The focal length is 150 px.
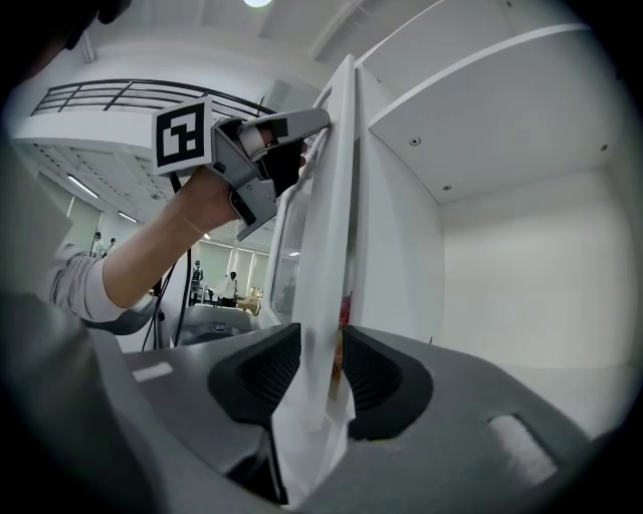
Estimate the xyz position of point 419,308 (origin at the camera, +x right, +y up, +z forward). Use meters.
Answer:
(0.126, -0.071, 0.171)

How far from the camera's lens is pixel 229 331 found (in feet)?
2.039

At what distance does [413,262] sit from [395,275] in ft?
0.151

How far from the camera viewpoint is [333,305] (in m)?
0.111

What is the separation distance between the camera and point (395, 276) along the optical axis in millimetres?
143

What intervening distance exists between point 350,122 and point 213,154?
147 mm

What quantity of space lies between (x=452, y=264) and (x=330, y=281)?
10.58 inches

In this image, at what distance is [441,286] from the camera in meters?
0.227

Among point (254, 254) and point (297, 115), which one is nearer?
point (297, 115)

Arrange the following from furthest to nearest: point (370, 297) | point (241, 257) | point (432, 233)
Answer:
point (241, 257), point (432, 233), point (370, 297)

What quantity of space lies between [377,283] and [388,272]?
0.020 meters

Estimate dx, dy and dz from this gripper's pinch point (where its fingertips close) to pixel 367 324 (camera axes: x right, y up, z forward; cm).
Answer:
(4.6, -0.8, 1.5)

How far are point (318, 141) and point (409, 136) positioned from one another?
116mm

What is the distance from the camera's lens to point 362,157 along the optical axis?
0.452ft

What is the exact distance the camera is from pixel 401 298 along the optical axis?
14.7 centimetres

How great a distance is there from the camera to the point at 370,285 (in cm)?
12.1

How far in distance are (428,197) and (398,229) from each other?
0.144m

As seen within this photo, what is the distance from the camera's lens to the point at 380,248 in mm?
133

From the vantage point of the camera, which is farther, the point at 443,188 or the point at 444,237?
the point at 444,237

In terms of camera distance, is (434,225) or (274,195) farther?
(434,225)

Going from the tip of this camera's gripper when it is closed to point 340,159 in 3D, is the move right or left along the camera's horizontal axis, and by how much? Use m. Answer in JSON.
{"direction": "right", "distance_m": 0.024}

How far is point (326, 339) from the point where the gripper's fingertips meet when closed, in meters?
0.015

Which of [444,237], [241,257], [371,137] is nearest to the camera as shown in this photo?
[371,137]

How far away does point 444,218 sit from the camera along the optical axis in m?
0.258

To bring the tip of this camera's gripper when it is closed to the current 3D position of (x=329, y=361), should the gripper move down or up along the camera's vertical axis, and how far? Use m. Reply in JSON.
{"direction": "down", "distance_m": 0.031}

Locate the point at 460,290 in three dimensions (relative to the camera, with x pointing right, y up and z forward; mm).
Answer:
(248, -67, 213)

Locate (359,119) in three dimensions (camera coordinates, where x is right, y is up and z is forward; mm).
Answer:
(47, 169, 152)
